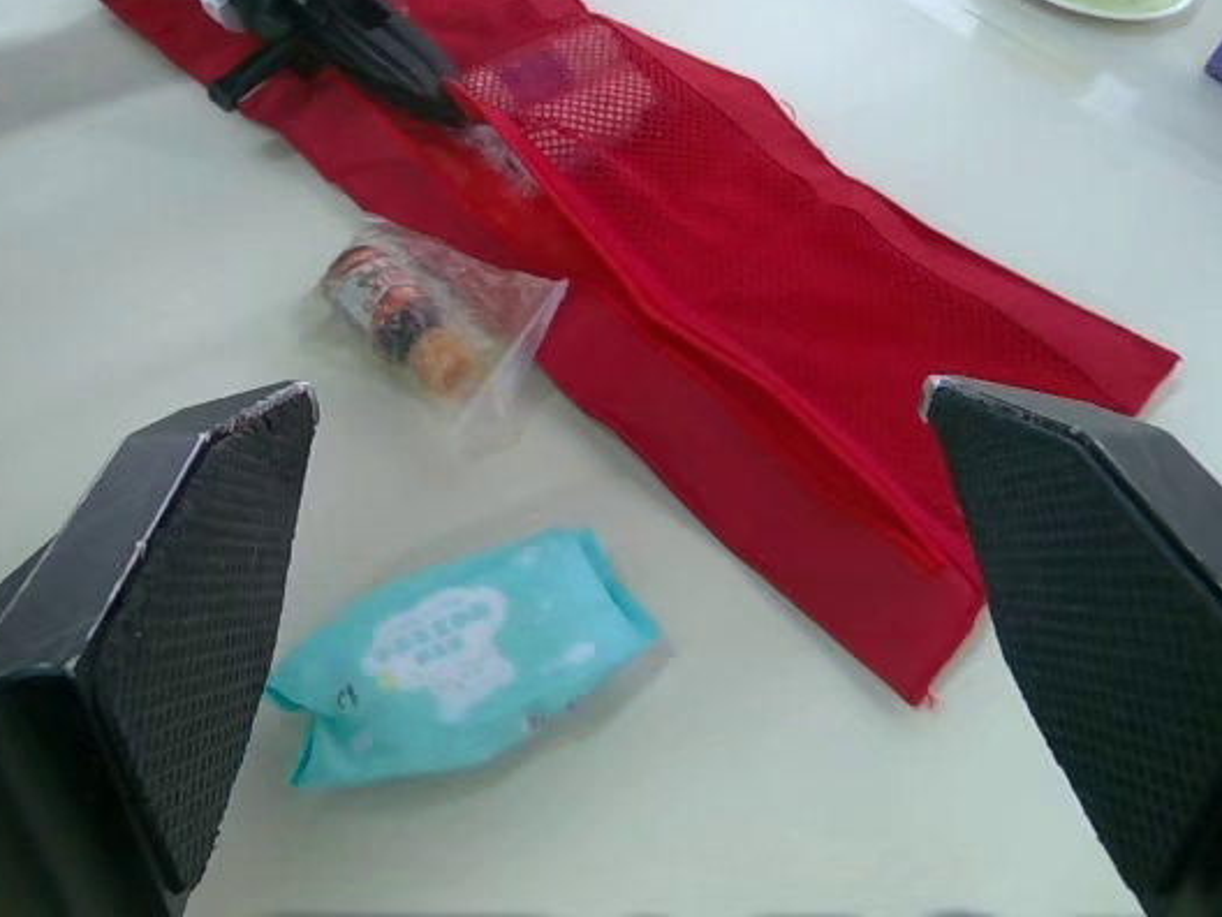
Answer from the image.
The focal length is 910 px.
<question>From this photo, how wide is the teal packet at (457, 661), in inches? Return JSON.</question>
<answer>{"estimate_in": 2.1}</answer>
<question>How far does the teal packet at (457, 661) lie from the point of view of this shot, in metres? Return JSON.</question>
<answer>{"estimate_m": 0.235}</answer>
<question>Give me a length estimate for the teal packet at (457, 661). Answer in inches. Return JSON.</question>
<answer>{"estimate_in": 3.7}</answer>
